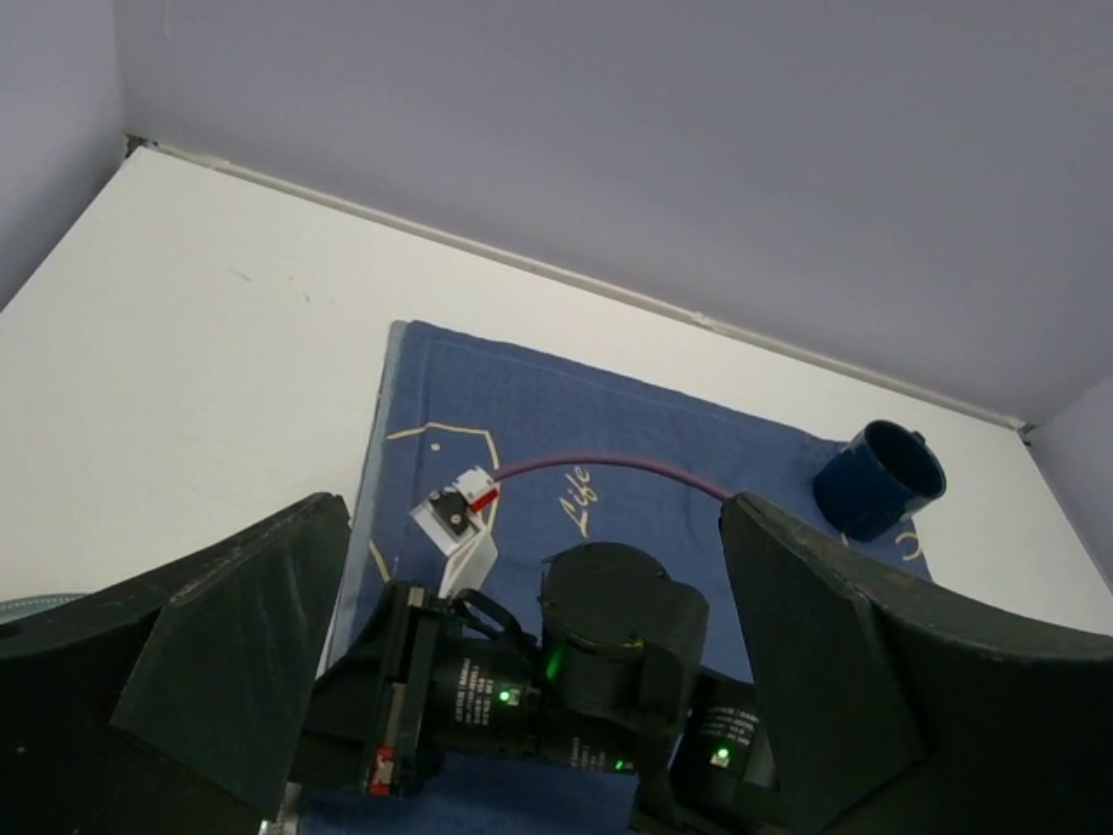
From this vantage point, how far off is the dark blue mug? About 0.600 meters.
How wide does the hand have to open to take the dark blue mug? About 0.116 meters.
